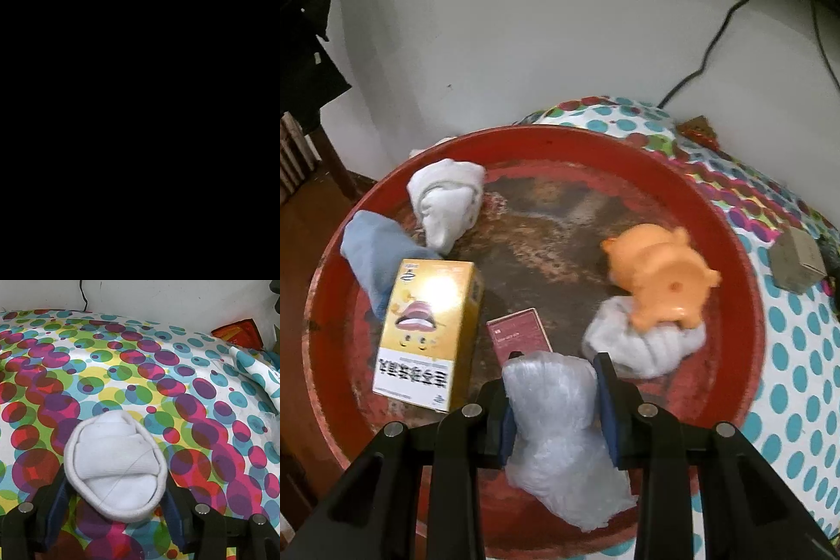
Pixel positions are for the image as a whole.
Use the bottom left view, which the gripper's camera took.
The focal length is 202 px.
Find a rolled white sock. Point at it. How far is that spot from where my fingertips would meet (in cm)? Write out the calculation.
Where the fingertips would meet: pixel (114, 471), depth ~ 12.9 cm
Rolled white sock: pixel (115, 463), depth ~ 9.0 cm
Ahead = object depth - fingertip depth = 9.0 - 12.9 = -3.9 cm
Right of the fingertips ~ 0.0 cm
Down from the fingertips ~ -1.5 cm
Total distance = sqrt(ahead**2 + right**2 + down**2) = sqrt((-3.9)**2 + 0.0**2 + (-1.5)**2) = 4.2 cm
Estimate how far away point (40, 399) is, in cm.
16.9
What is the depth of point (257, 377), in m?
0.176
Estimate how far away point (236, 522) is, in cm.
6.7
